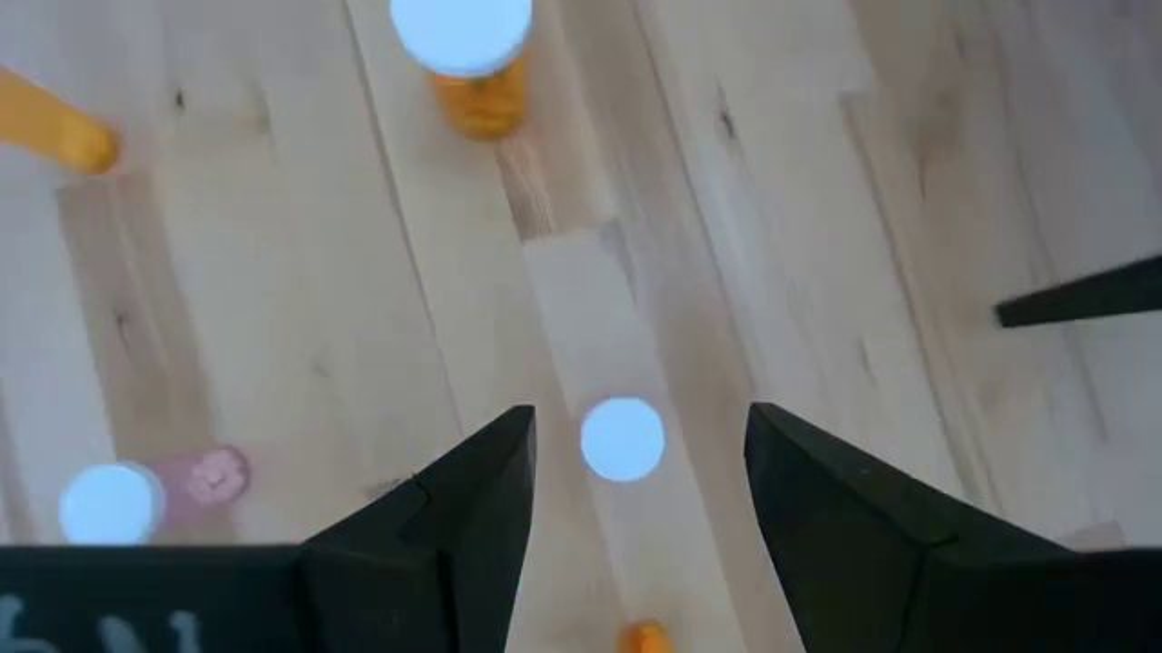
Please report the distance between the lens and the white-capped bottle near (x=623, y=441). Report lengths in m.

0.183 meters

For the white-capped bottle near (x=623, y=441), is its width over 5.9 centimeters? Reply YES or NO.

NO

